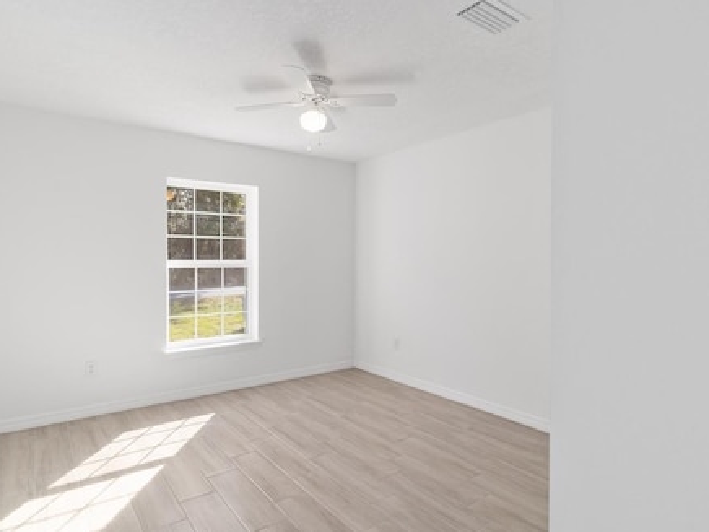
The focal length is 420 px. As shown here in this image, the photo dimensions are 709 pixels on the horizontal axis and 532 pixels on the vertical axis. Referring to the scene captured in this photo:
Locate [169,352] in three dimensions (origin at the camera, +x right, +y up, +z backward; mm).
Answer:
(-1739, -804, -3785)

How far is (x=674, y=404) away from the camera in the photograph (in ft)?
4.27

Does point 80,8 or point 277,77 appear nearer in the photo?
point 80,8

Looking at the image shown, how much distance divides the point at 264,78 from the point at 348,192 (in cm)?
253

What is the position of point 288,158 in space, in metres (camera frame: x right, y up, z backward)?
(-0.76, 1.20, -4.60)

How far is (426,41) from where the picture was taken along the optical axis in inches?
89.0

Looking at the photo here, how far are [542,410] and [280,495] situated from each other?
86.6 inches

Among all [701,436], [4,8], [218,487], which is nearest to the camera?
[701,436]

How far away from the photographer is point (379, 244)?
4913 mm

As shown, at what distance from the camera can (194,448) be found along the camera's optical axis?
113 inches

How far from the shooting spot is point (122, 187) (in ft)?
11.6

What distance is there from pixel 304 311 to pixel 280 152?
1.81 m

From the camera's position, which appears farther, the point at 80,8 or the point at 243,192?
the point at 243,192

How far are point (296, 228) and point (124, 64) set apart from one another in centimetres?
250

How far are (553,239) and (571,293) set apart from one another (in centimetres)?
20

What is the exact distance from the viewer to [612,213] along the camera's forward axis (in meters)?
1.43

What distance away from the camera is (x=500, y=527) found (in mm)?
2116

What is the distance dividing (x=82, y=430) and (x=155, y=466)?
978mm

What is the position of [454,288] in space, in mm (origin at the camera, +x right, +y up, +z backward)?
(946, -220, -4104)

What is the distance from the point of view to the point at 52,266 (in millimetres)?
3231

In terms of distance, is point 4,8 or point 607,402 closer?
point 607,402

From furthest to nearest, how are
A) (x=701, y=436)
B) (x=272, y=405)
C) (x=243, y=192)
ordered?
(x=243, y=192) → (x=272, y=405) → (x=701, y=436)

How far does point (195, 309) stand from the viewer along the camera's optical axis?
13.6 ft
